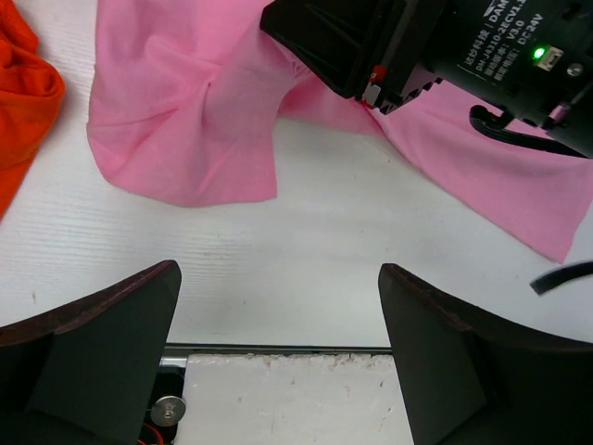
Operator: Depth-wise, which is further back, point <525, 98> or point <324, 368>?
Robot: point <324, 368>
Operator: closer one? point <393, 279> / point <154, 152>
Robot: point <393, 279>
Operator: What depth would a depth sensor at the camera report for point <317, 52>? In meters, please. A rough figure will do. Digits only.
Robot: 0.18
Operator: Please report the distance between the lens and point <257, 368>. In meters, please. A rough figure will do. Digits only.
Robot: 0.35
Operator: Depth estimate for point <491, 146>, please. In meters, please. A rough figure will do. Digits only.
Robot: 0.38
